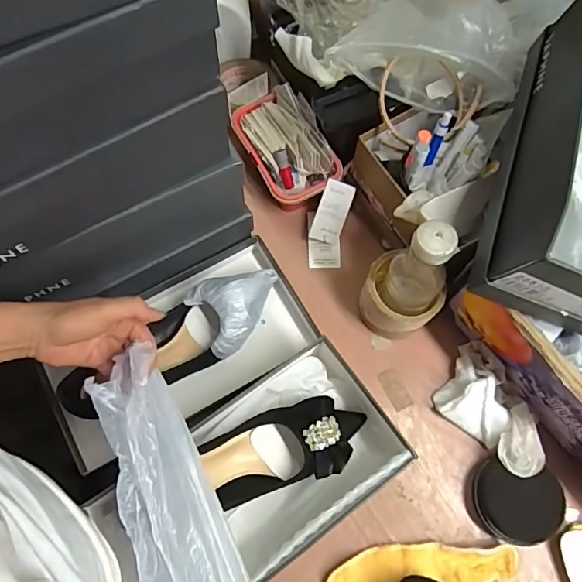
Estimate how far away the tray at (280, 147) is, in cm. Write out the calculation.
Endpoints: (258, 98), (317, 195)
Real size: about 15.3 cm
Size in pixels = sqrt((317 - 258)^2 + (195 - 98)^2) = 114 px
Focal length: about 480 px
Depth = focal length * real size / size in pixels = 480 * 15.3 / 114 = 64.4 cm
